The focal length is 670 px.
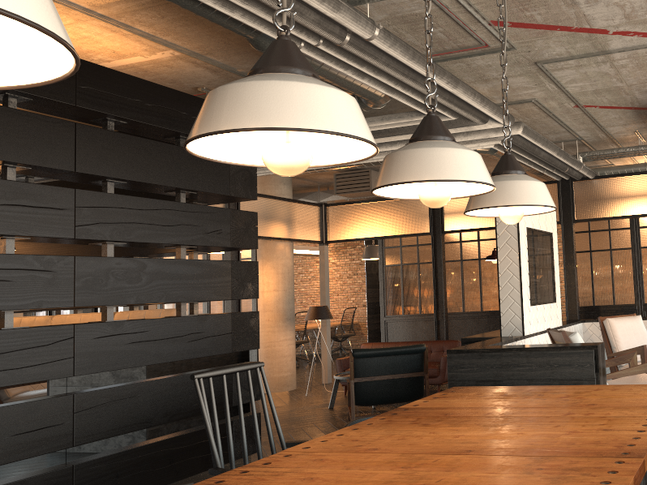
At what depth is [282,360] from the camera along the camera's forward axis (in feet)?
33.7

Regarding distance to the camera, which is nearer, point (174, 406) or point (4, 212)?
point (4, 212)

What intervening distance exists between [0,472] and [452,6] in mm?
3564

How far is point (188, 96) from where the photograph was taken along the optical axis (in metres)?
5.23

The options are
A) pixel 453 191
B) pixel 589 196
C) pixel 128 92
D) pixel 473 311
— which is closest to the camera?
pixel 453 191

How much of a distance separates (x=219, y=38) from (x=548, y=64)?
2.47m

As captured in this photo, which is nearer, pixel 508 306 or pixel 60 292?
pixel 60 292

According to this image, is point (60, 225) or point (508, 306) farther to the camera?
point (508, 306)

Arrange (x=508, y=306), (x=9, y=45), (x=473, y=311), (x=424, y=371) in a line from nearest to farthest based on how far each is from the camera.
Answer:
1. (x=9, y=45)
2. (x=508, y=306)
3. (x=424, y=371)
4. (x=473, y=311)

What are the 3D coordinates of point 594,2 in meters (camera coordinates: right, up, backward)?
(1.69, 1.57, -4.08)

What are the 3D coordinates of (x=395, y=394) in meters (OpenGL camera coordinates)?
(0.67, -1.44, -6.54)

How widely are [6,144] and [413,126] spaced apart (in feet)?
9.90

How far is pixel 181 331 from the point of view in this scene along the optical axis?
16.5 feet

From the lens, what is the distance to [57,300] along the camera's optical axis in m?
4.37

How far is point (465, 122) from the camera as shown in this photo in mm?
5765

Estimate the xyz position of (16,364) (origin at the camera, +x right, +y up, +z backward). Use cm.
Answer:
(-150, -62, -416)

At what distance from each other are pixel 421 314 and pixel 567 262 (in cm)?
304

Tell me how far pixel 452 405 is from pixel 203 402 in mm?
948

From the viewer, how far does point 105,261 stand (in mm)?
4621

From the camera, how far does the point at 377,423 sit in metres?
2.59

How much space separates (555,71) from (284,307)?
5.95 m

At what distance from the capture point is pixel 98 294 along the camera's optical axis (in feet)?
15.0

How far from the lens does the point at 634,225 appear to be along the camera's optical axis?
9136 mm
